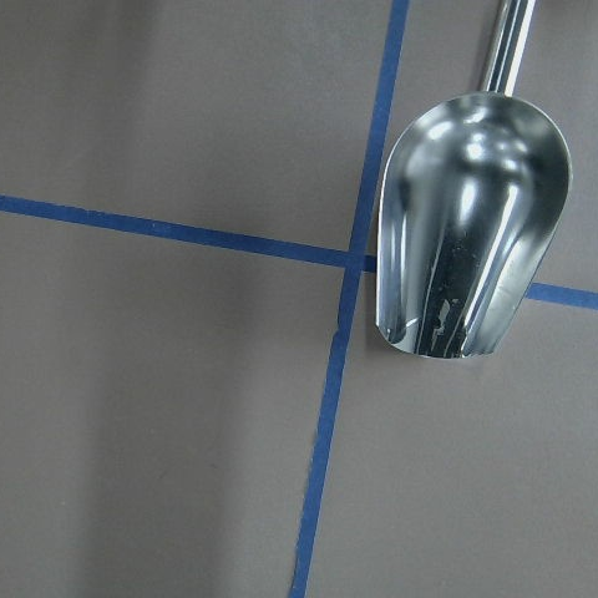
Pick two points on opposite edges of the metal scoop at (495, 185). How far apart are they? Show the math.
Actual span ≈ 9.7 cm
Edge pixels: (393, 147), (563, 211)
Apparent span = sqrt((563 - 393)^2 + (211 - 147)^2) = 182 px
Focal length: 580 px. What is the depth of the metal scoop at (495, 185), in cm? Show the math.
Depth = focal length * actual span / apparent span = 580 * 9.7 / 182 = 30.9 cm
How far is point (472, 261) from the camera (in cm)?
32.0
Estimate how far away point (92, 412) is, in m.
0.361
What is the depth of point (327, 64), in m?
0.356
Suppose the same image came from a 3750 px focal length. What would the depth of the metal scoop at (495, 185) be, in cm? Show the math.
Depth = focal length * actual span / apparent span = 3750 * 9.7 / 182 = 199.9 cm
